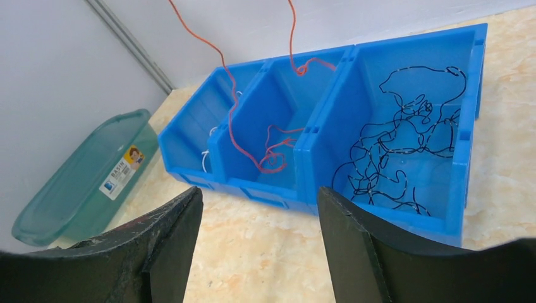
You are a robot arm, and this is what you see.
how far ahead along the gripper direction is the bin @ (x=473, y=95)
Use centimetres.
about 12.2 cm
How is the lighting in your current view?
The scene is brightly and fairly evenly lit, so the bins and cords are easy to see.
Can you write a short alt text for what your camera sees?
A gripper reaches toward blue bins holding red and black cords on a light wood-look surface, with a greenish clear container to the left.
Which way should the end effector shift to line up with the bin @ (x=473, y=95), left or right?
right
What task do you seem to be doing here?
Sorting cords into bins
